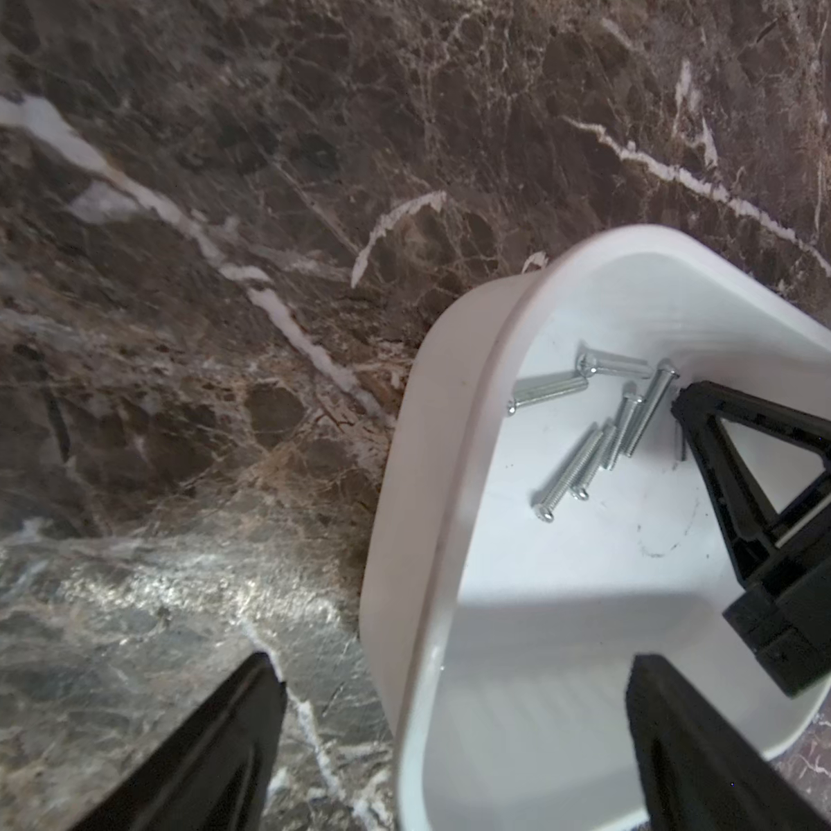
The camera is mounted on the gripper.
- From this vantage point, how far off is the screw located at (547,503) in metres?
- Depth: 0.190 metres.
- aim check on the screw located at (547,503), tolerance 0.02 metres
True or false?
- False.
